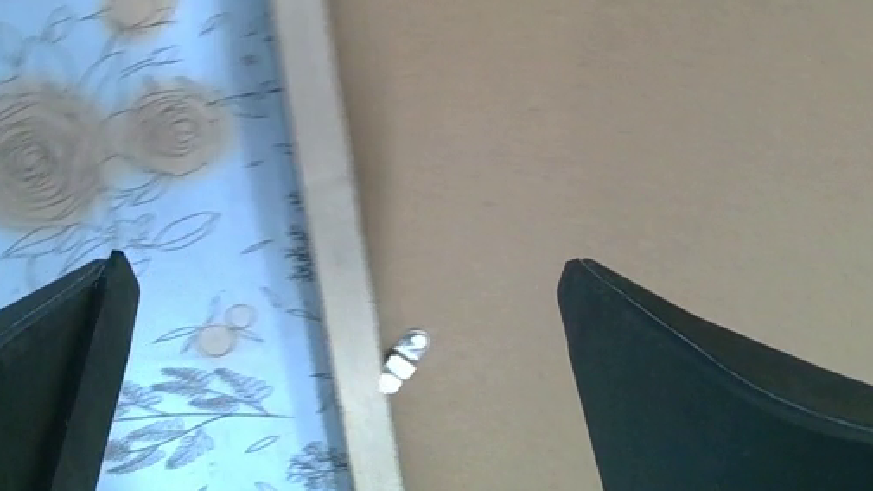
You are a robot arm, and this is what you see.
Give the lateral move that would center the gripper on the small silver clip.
About 0.6 inches to the right.
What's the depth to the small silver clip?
I'd estimate 9.5 inches.
